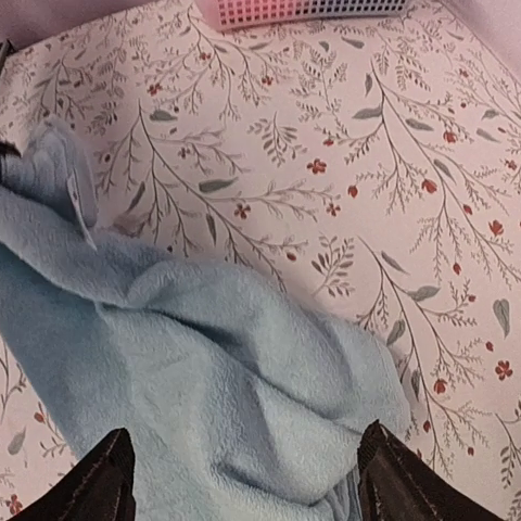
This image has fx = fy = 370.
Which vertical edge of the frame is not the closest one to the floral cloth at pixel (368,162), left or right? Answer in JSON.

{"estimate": "left"}

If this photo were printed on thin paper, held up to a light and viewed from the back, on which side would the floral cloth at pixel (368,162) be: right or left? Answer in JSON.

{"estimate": "left"}

